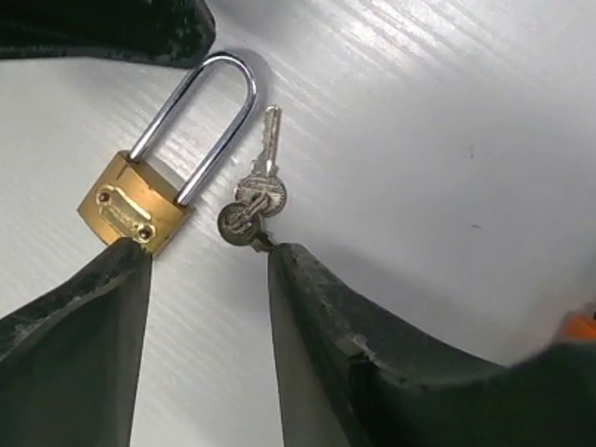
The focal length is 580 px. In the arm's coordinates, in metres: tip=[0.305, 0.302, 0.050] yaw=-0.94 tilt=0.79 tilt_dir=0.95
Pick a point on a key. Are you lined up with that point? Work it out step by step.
Key: at (265, 182)
Where the gripper would land if lowered vertically: (241, 225)
Offset right in the image ≈ 0.006 m
Offset up in the image ≈ 0.014 m
Image right, in the arm's axes = (cos(yaw), sin(yaw)) = (cos(-0.94), sin(-0.94)) = (0.590, -0.808)
Image up, in the arm's axes = (-sin(yaw), cos(yaw)) = (0.808, 0.590)
Move = offset right × image right + offset up × image up = 0.006 × (0.590, -0.808) + 0.014 × (0.808, 0.590) = (0.015, 0.003) m
Goal = tip + move = (0.305, 0.302) + (0.015, 0.003) = (0.320, 0.305) m
Length of the move = √(0.015² + 0.003²) = 0.015 m
Lined up (within 0.02 m)? 0.015 < 0.02, so yes
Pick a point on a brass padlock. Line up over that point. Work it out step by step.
Brass padlock: at (133, 204)
Where the gripper would land if lowered vertically: (241, 225)
Offset right in the image ≈ -0.032 m
Offset up in the image ≈ 0.006 m
Image right, in the arm's axes = (cos(yaw), sin(yaw)) = (cos(-0.94), sin(-0.94)) = (0.590, -0.808)
Image up, in the arm's axes = (-sin(yaw), cos(yaw)) = (0.808, 0.590)
Move = offset right × image right + offset up × image up = -0.032 × (0.590, -0.808) + 0.006 × (0.808, 0.590) = (-0.014, 0.029) m
Goal = tip + move = (0.305, 0.302) + (-0.014, 0.029) = (0.291, 0.331) m
Length of the move = √((-0.014)² + 0.029²) = 0.032 m
Lined up before moving (within 0.02 m)? 0.032 ≥ 0.02, so no
